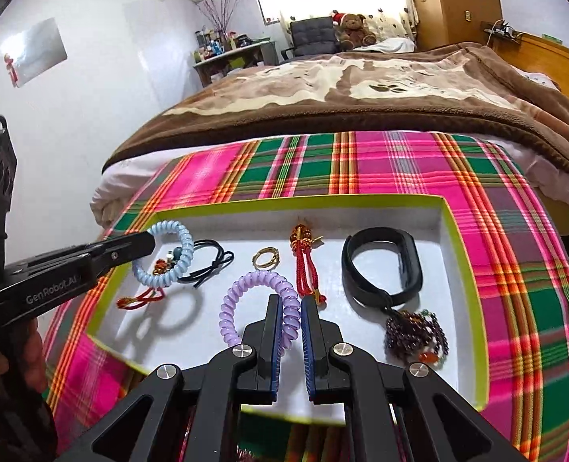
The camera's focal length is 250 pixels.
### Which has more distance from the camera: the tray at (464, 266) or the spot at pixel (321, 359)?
The tray at (464, 266).

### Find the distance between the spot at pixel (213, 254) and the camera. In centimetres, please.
Approximately 21.5 centimetres.

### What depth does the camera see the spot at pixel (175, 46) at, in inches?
That's 63.9 inches.

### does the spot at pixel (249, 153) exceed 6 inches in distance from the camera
Yes

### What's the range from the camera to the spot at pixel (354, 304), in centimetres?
It's roughly 15.2 centimetres from the lens.

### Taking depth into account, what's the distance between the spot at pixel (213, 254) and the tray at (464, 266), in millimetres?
199 millimetres or so.

